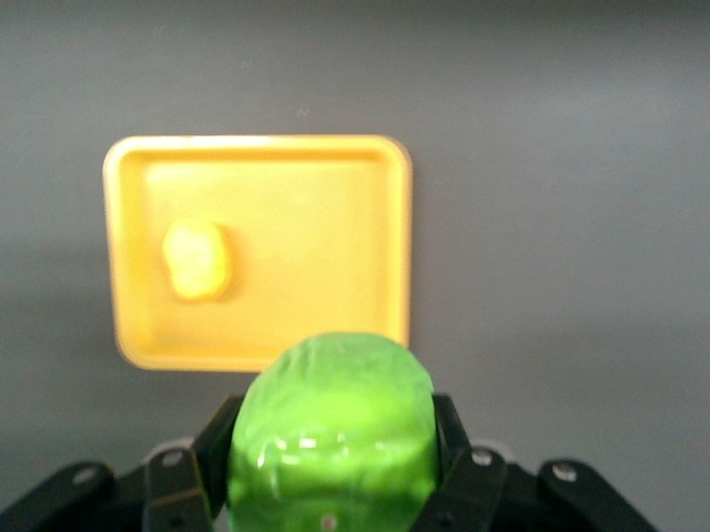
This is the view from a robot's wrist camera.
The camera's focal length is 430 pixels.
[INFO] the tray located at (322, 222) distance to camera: 49.5 cm
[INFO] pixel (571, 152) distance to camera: 47.8 cm
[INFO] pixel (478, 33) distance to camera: 46.2 cm
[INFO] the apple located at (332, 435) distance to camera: 11.4 cm
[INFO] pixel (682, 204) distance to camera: 48.4 cm
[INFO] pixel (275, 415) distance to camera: 12.1 cm
